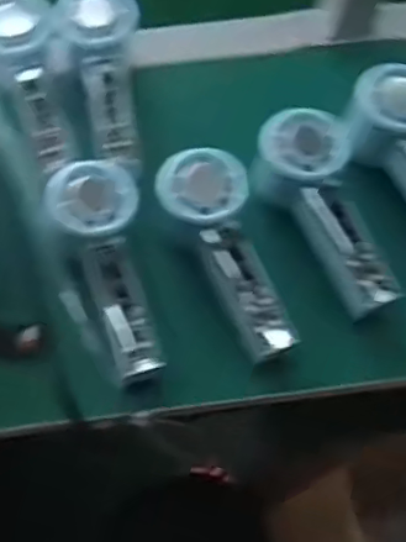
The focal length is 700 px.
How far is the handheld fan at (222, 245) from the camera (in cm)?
49.3
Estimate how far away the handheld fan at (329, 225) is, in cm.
49.0
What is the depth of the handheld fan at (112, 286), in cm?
48.2
